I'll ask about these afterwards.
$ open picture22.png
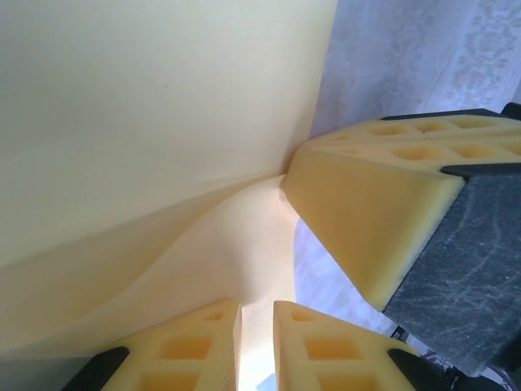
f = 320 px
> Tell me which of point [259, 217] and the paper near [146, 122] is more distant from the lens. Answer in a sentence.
The farther one is point [259, 217].
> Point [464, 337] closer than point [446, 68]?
Yes
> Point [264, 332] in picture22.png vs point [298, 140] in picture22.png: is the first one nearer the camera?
No
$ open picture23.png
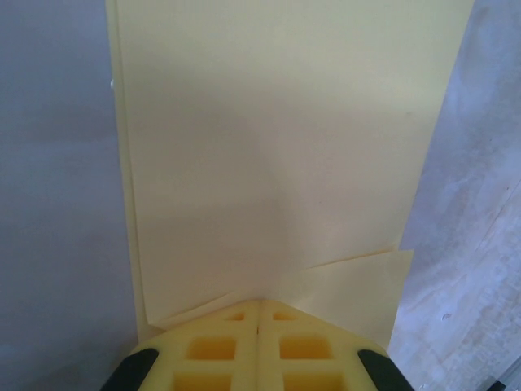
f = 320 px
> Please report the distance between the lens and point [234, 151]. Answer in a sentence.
That's 68 mm.
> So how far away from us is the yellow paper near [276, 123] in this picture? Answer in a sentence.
It's 71 mm away.
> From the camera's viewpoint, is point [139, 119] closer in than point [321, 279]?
Yes
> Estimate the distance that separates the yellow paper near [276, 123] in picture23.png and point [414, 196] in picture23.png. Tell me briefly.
approx 75 mm
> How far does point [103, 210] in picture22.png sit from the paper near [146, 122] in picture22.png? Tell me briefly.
approx 17 mm
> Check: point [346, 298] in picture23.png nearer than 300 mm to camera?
Yes
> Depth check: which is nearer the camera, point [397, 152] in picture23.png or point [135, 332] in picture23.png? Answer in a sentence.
It's point [135, 332] in picture23.png.
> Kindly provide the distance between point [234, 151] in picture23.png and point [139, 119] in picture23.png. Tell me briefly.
About 21 mm.
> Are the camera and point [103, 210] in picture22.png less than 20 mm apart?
No
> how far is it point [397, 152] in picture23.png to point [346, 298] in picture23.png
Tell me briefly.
roughly 56 mm
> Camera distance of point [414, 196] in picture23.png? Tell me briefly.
119 mm from the camera.
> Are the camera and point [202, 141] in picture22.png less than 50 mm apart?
No
